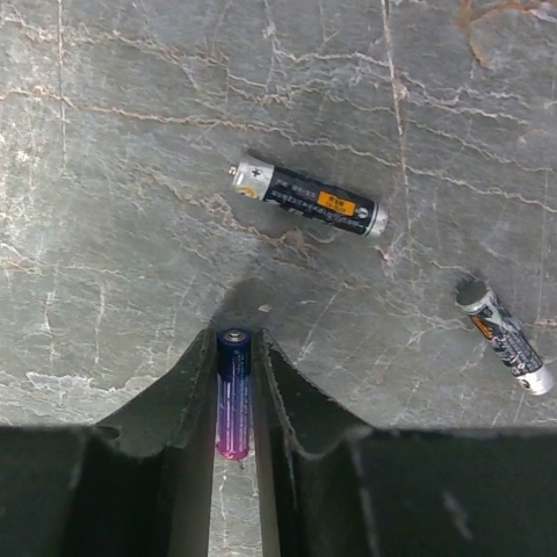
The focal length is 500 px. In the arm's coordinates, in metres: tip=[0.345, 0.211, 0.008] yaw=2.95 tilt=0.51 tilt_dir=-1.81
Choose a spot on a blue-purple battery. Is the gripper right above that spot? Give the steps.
Blue-purple battery: pixel (232, 337)
Spot straight below the gripper: (233, 332)
Offset right in the picture ≈ 0.000 m
Offset up in the picture ≈ 0.001 m
Picture right, in the arm's axes = (cos(yaw), sin(yaw)) = (cos(2.95), sin(2.95)) = (-0.982, 0.190)
Picture up, in the arm's axes = (-sin(yaw), cos(yaw)) = (-0.190, -0.982)
Move = offset right * picture right + offset up * picture up = 0.000 * (-0.982, 0.190) + 0.001 * (-0.190, -0.982) = (0.000, -0.001) m
Goal = tip + move = (0.345, 0.211) + (0.000, -0.001) = (0.345, 0.210) m
Length of the move = sqrt(0.000^2 + (-0.001)^2) = 0.001 m
Lined up (within 0.02 m)? 0.001 < 0.02, so yes
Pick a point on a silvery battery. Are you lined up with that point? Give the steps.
Silvery battery: pixel (267, 182)
Spot straight below the gripper: (233, 332)
Offset right in the picture ≈ 0.008 m
Offset up in the picture ≈ 0.047 m
Picture right, in the arm's axes = (cos(yaw), sin(yaw)) = (cos(2.95), sin(2.95)) = (-0.982, 0.190)
Picture up, in the arm's axes = (-sin(yaw), cos(yaw)) = (-0.190, -0.982)
Move = offset right * picture right + offset up * picture up = 0.008 * (-0.982, 0.190) + 0.047 * (-0.190, -0.982) = (-0.017, -0.045) m
Goal = tip + move = (0.345, 0.211) + (-0.017, -0.045) = (0.328, 0.166) m
Length of the move = sqrt((-0.017)^2 + (-0.045)^2) = 0.048 m
Lined up (within 0.02 m)? 0.048 >= 0.02, so no
